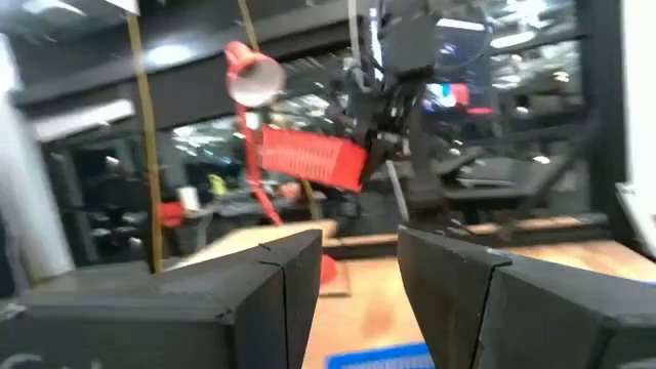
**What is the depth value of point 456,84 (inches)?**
Approx. 53.8 in.

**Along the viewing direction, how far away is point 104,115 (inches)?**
Approx. 147.8 in.

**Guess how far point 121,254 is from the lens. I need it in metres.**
Approx. 3.660 m.

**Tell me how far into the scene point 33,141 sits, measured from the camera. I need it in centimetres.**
Approx. 390.1 cm.

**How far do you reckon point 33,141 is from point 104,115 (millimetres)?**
Approx. 999 mm.

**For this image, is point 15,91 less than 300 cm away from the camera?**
No.

